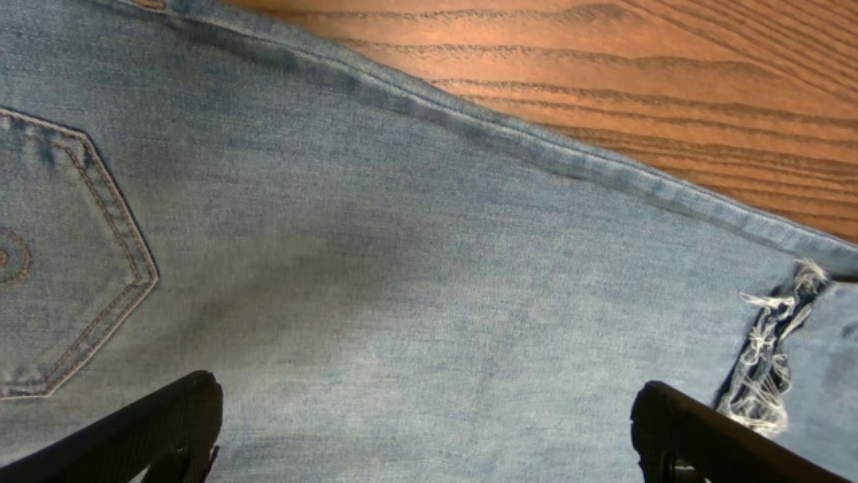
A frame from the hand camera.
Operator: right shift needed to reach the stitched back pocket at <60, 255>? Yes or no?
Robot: No
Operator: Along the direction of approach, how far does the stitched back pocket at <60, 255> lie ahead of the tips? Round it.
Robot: Approx. 9 centimetres
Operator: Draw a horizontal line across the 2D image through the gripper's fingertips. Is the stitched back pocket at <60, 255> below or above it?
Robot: Above
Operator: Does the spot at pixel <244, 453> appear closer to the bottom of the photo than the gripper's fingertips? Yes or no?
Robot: Yes
